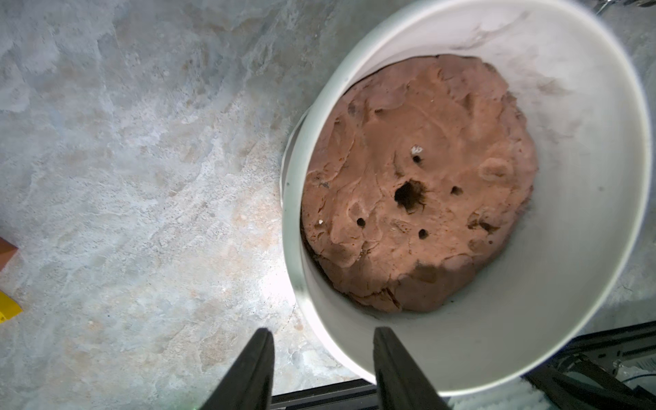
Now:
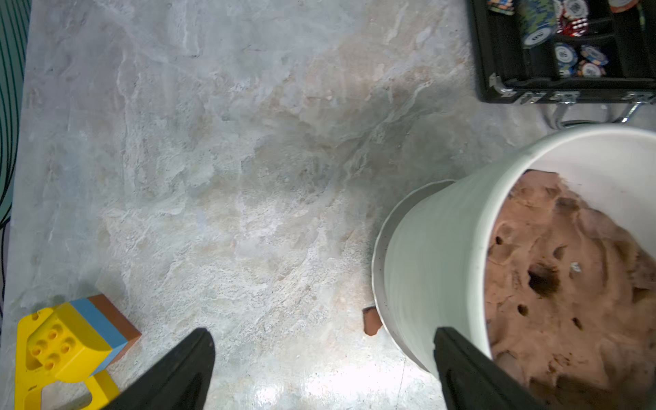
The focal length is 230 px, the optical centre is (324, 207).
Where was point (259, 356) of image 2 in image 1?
[157, 267]
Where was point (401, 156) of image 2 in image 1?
[319, 50]
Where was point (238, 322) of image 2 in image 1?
[130, 237]
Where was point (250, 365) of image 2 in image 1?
[150, 275]
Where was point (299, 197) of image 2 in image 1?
[185, 99]
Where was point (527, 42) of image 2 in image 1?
out of view
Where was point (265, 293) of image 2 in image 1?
[156, 209]
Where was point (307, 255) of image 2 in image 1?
[201, 169]
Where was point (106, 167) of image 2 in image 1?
out of view
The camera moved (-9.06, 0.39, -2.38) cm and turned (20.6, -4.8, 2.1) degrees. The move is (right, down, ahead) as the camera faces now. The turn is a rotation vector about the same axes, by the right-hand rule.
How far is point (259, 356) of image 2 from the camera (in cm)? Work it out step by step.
In image 1: (157, 267)
Lens distortion: small, but non-square pixels can throw off triangulation
Depth ~ 25.9 cm
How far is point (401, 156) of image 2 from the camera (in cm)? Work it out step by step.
In image 1: (319, 50)
Lens distortion: small, but non-square pixels can throw off triangulation
Depth ~ 30.6 cm
